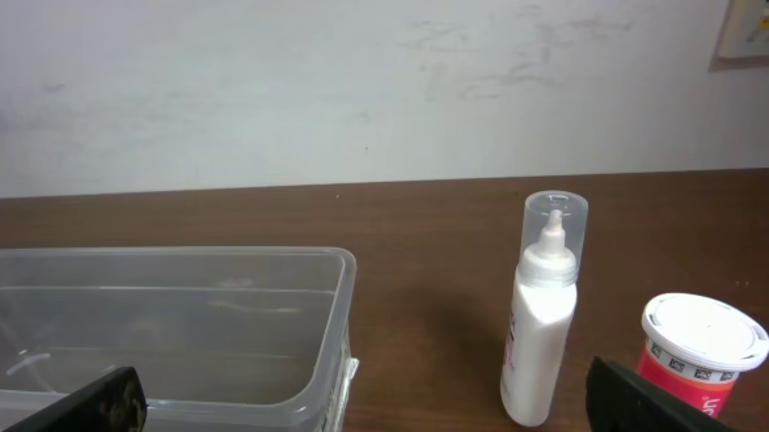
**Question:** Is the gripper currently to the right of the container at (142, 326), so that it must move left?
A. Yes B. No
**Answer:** A

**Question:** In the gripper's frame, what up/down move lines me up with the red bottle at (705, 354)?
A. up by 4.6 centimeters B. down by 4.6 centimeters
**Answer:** B

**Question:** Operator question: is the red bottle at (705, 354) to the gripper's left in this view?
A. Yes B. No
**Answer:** B

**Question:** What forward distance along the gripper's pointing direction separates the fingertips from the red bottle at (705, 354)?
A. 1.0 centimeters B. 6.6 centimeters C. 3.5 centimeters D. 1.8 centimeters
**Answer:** B

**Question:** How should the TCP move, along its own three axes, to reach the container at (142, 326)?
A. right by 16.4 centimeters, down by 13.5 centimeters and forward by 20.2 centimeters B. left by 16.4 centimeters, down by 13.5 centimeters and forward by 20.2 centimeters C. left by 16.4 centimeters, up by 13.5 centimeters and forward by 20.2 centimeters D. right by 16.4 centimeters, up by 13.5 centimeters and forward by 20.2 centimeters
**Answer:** B

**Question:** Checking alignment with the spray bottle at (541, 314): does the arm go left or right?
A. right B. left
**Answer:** A

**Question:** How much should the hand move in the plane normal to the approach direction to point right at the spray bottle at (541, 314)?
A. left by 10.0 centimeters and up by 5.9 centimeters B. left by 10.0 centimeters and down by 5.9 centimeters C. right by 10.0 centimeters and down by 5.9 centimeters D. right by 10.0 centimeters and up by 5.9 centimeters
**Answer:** C

